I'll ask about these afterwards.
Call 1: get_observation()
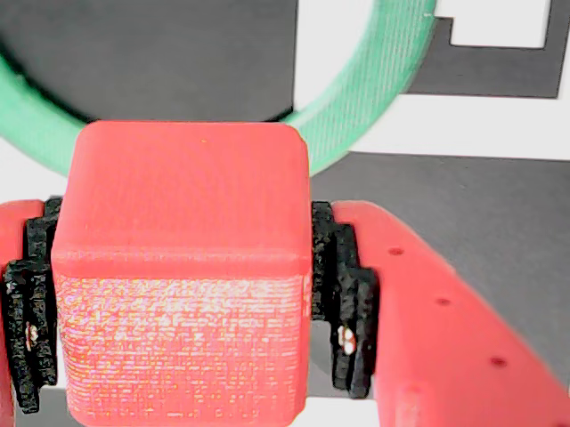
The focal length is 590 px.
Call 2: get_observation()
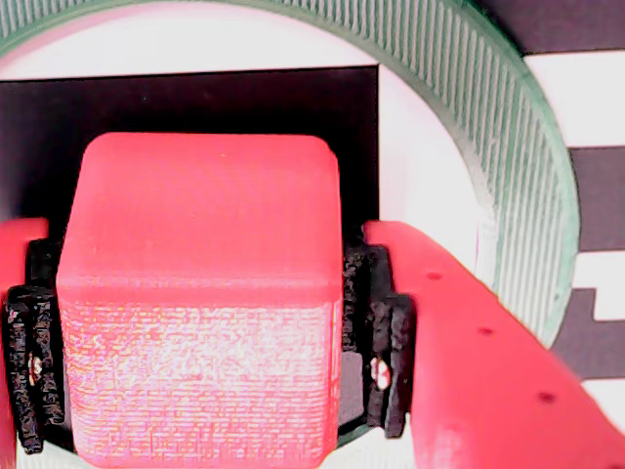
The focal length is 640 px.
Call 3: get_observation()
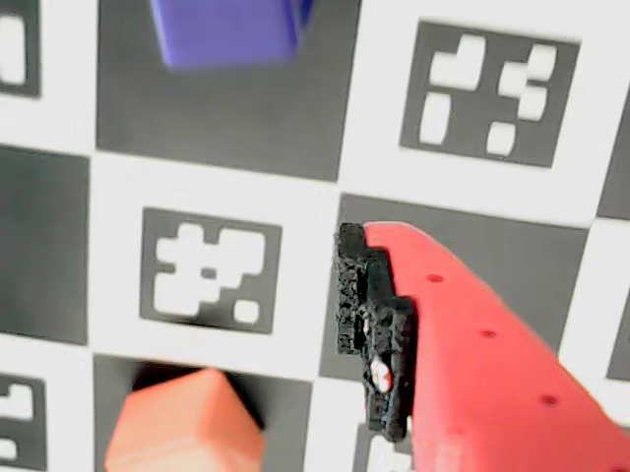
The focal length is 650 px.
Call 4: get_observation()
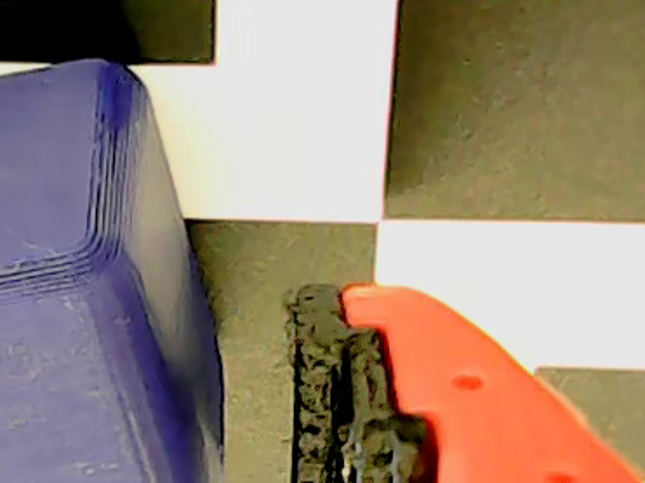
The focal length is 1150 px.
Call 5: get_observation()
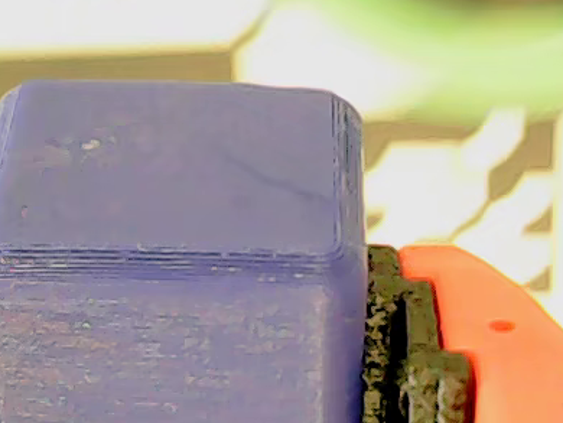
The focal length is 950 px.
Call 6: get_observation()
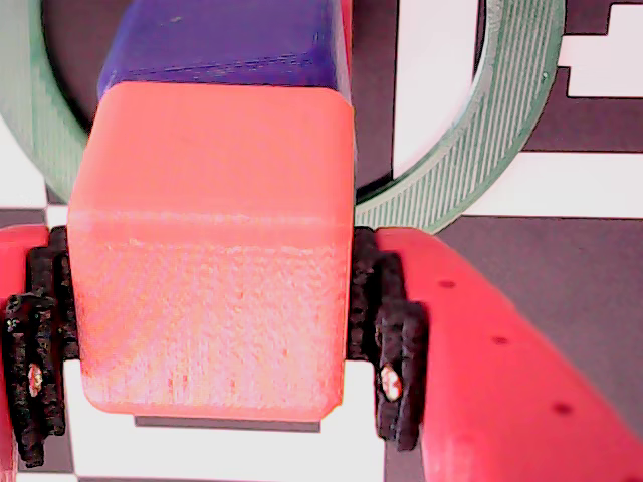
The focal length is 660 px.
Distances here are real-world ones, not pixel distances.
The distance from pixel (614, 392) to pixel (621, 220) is 40 millimetres.
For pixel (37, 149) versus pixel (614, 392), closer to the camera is pixel (37, 149).
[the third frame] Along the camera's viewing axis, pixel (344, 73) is 179 millimetres out.
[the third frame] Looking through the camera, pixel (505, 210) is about 191 millimetres away.
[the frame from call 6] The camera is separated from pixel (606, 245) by 124 millimetres.
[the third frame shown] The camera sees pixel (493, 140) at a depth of 184 millimetres.
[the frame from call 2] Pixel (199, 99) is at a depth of 60 millimetres.
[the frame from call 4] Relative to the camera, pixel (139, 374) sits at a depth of 64 millimetres.
